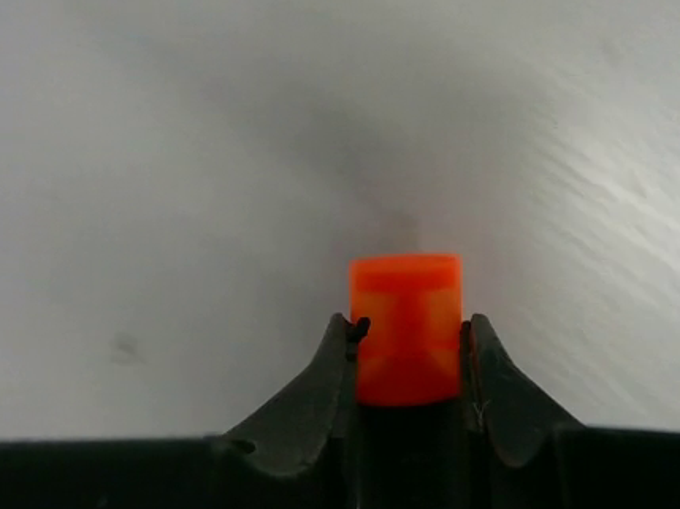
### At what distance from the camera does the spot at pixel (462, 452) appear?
12.7 centimeters

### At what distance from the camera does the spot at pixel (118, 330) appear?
20.4 centimeters

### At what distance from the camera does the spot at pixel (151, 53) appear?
18.7 centimeters

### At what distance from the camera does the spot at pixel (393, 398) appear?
12.5 centimeters

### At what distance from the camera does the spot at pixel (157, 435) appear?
20.6 centimeters

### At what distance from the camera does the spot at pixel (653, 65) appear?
15.3 centimeters

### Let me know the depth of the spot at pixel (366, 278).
12.9 centimeters

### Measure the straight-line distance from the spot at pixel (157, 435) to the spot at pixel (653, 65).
18.3 centimeters

